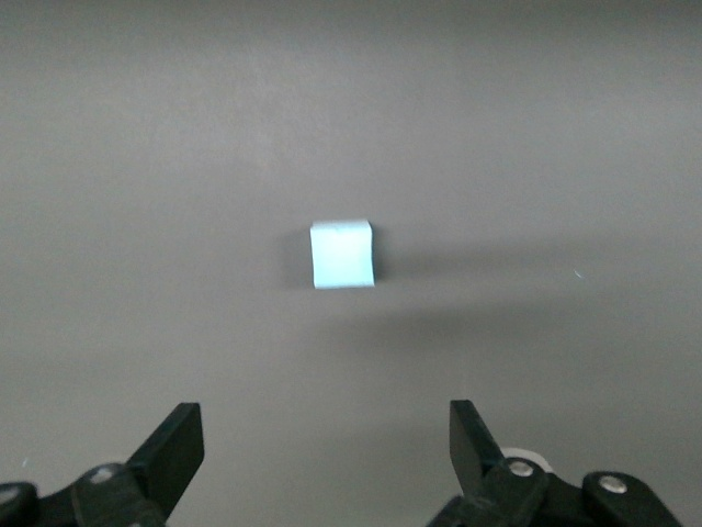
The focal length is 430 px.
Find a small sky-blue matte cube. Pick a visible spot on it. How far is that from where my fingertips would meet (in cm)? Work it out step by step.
Where the fingertips would meet: pixel (327, 429), depth ≈ 16.4 cm
Small sky-blue matte cube: pixel (342, 244), depth ≈ 43.0 cm
Forward = object depth − fingertip depth = 43.0 − 16.4 = 26.6 cm
Right of the fingertips ≈ -0.1 cm
Down from the fingertips ≈ -8.6 cm
Straight-line distance = √(forward² + right² + down²) = √(26.6² + (-0.1)² + (-8.6)²) = 28.0 cm
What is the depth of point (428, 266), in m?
0.487
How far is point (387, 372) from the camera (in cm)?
51.4
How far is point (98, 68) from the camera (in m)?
0.436
